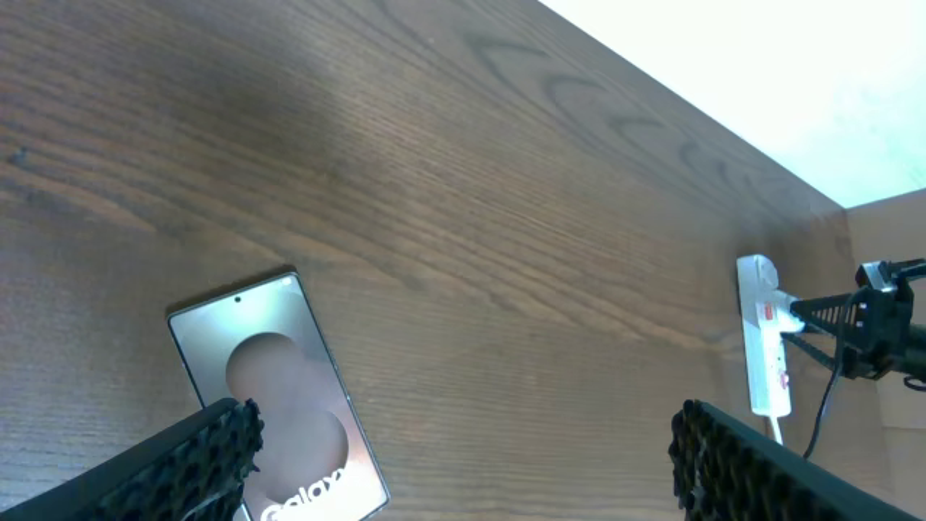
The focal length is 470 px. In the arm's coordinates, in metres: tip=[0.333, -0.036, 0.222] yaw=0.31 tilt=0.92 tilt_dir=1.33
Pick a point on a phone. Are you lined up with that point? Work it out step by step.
Phone: at (255, 355)
Going straight down, the gripper lands at: (247, 407)
Gap right in the picture ≈ -0.001 m
Gap up in the picture ≈ 0.030 m
Picture right, in the arm's axes = (cos(yaw), sin(yaw)) = (cos(0.31), sin(0.31)) = (0.952, 0.305)
Picture up, in the arm's axes = (-sin(yaw), cos(yaw)) = (-0.305, 0.952)
Move = gap right × picture right + gap up × picture up = -0.001 × (0.952, 0.305) + 0.030 × (-0.305, 0.952) = (-0.010, 0.028) m
Goal = tip + move = (0.333, -0.036) + (-0.010, 0.028) = (0.323, -0.008) m
Length of the move = √((-0.010)² + 0.028²) = 0.030 m
Lined up (within 0.02 m)? 0.030 ≥ 0.02, so no
